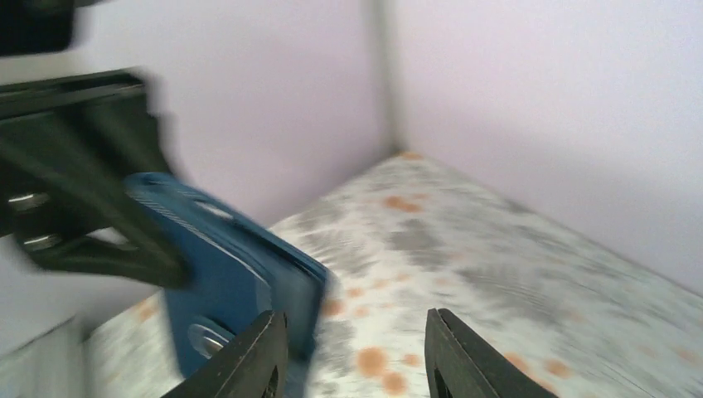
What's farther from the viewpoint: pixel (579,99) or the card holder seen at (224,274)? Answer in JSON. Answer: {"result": "pixel (579,99)"}
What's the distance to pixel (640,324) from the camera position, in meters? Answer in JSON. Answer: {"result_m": 0.45}
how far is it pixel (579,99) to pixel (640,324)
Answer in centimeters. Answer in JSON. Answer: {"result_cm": 30}
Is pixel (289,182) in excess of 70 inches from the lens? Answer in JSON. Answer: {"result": false}
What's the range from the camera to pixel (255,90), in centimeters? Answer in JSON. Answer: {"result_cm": 62}
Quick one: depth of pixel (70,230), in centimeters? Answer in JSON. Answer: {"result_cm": 15}
